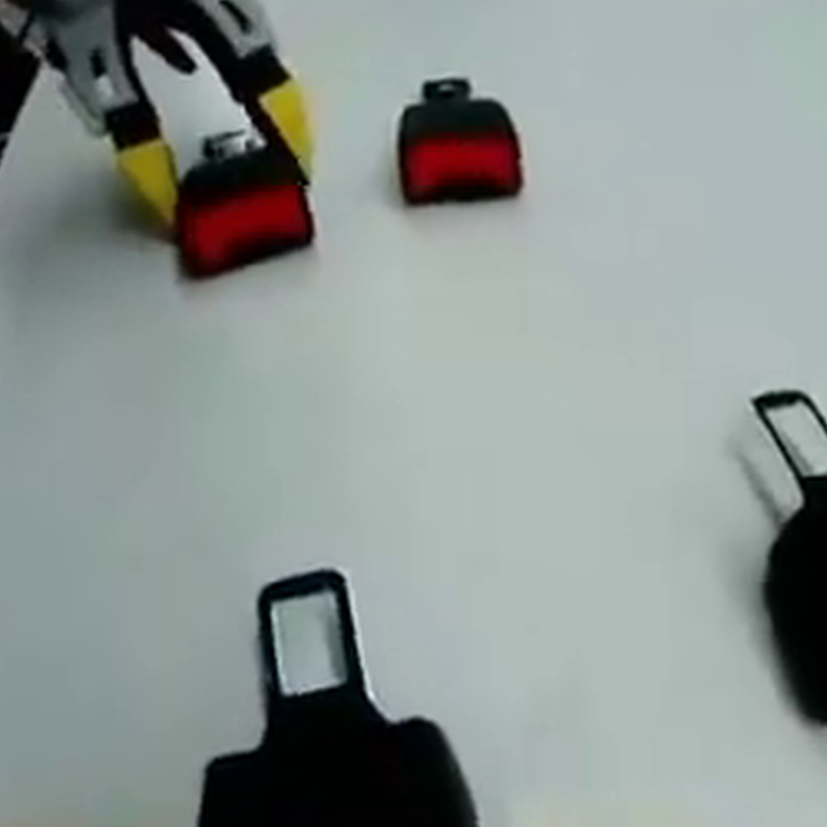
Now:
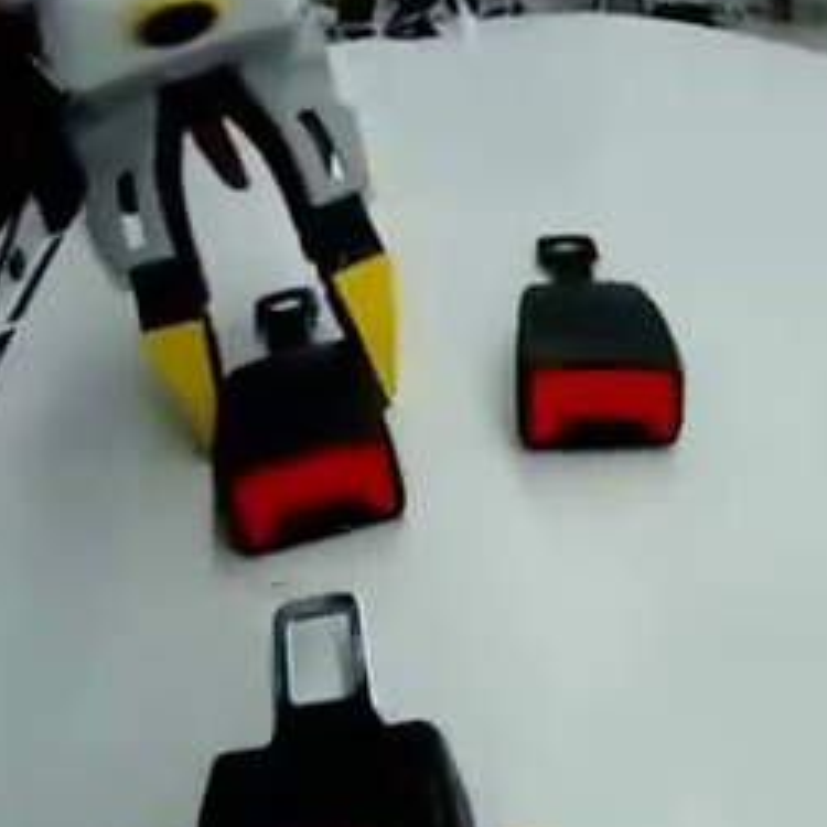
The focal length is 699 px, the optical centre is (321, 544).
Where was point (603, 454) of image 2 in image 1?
[464, 205]
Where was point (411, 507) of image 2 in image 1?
[319, 240]
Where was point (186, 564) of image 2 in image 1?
[168, 297]
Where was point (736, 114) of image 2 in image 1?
out of view
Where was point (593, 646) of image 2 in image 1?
[459, 299]
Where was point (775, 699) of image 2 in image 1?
[592, 320]
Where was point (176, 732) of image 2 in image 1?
[173, 384]
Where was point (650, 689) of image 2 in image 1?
[499, 318]
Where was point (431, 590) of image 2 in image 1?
[345, 283]
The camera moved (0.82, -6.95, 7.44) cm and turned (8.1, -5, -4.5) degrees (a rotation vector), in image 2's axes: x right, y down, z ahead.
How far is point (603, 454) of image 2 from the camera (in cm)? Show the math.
Match in image 1: (464, 205)
Lens distortion: too large to triangulate
Depth ≈ 19.3 cm
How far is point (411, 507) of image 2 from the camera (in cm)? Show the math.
Match in image 1: (319, 240)
Lens distortion: too large to triangulate
Depth ≈ 19.6 cm
